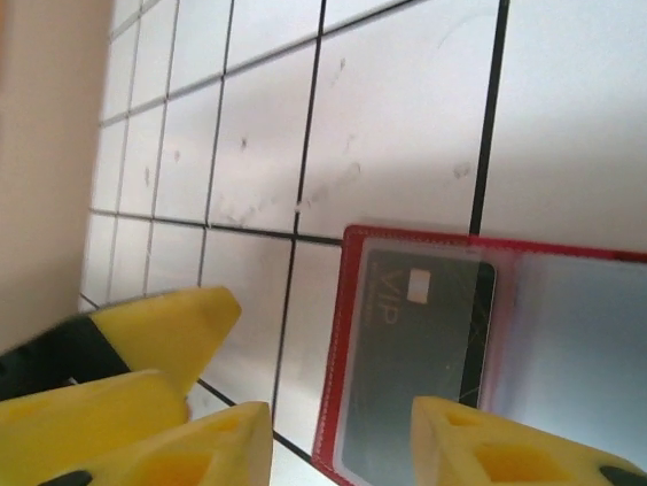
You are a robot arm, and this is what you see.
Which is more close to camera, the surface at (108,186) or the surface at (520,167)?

surface at (520,167)

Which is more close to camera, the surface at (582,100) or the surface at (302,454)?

surface at (582,100)

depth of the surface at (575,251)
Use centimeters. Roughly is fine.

13

